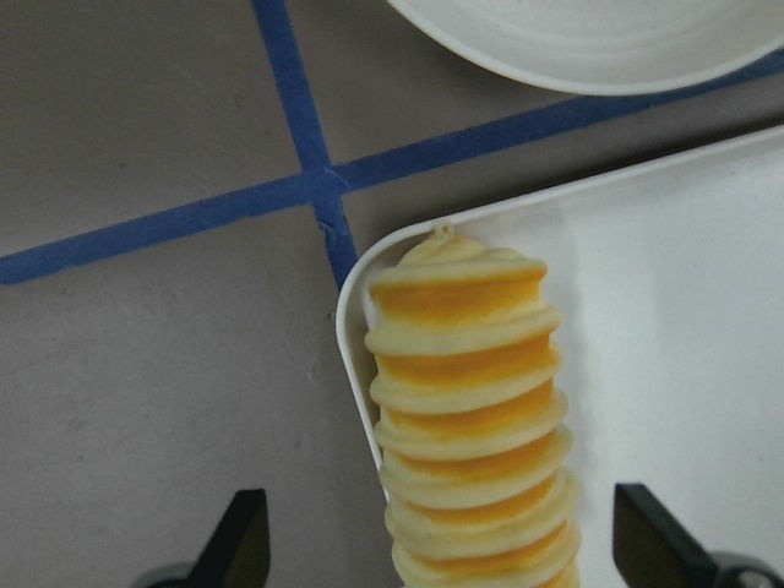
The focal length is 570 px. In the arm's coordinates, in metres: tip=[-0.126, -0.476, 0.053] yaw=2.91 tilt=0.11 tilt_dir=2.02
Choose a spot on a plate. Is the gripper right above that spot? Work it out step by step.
Plate: at (567, 45)
Going straight down, the gripper lands at: (429, 472)
Error right in the image ≈ 0.049 m
Error up in the image ≈ 0.128 m
Image right, in the arm's axes = (cos(yaw), sin(yaw)) = (cos(2.91), sin(2.91)) = (-0.973, 0.230)
Image up, in the arm's axes = (-sin(yaw), cos(yaw)) = (-0.230, -0.973)
Move = error right · image right + error up · image up = 0.049 · (-0.973, 0.230) + 0.128 · (-0.230, -0.973) = (-0.077, -0.113) m
Goal = tip + move = (-0.126, -0.476) + (-0.077, -0.113) = (-0.203, -0.589) m
Length of the move = √((-0.077)² + (-0.113)²) = 0.137 m
Lined up (within 0.02 m)? 0.137 ≥ 0.02, so no
